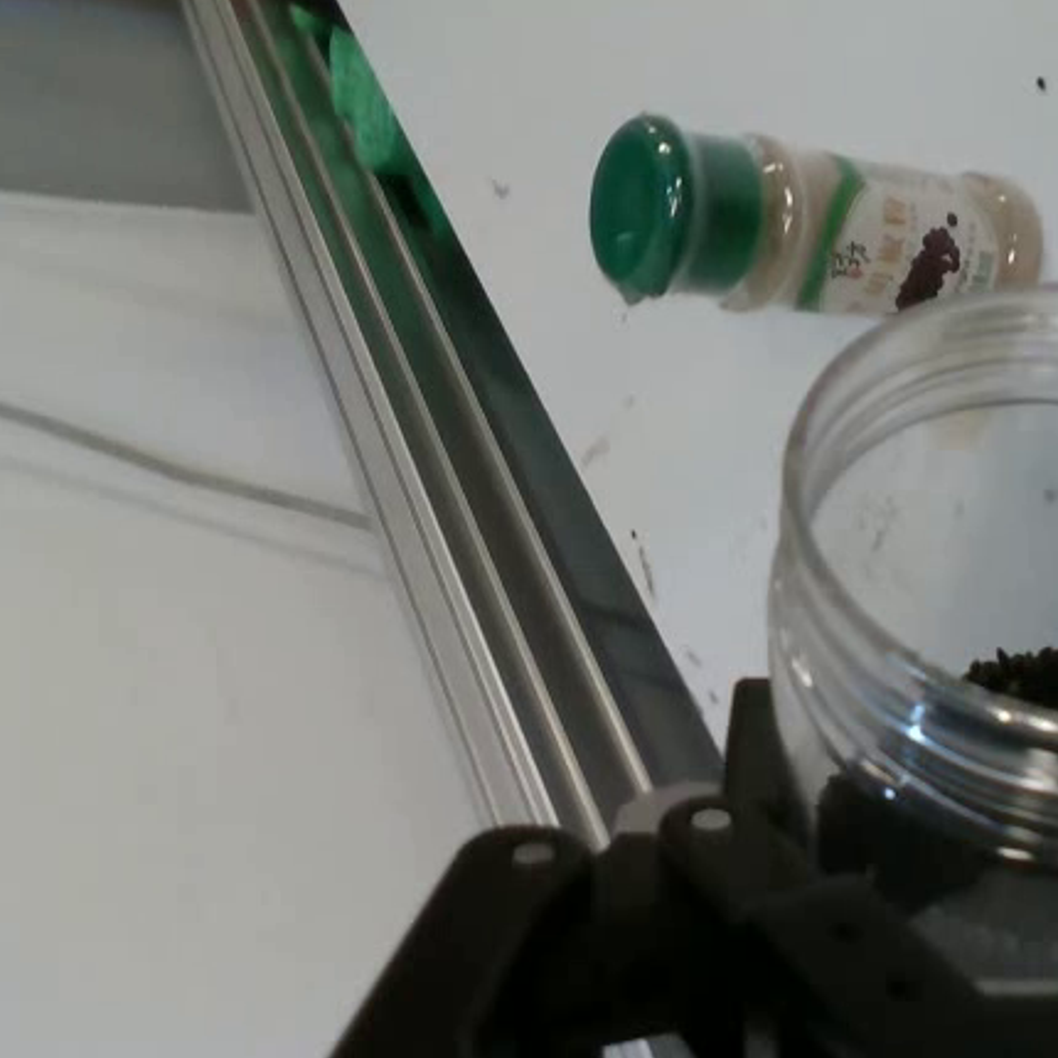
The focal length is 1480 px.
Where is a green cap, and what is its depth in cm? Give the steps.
Pixel: (675, 200)
Edge pixels: (676, 126), (676, 286)
Span in pixels = 286 - 126 = 160 px
Actual span ≈ 3.2 cm
Depth = focal length × actual span / span in pixels = 1480 × 3.2 / 160 = 29.6 cm
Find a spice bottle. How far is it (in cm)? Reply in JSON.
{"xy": [754, 220], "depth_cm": 30.9}
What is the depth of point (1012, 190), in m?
0.357
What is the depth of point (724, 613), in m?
0.472
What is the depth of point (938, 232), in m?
0.337
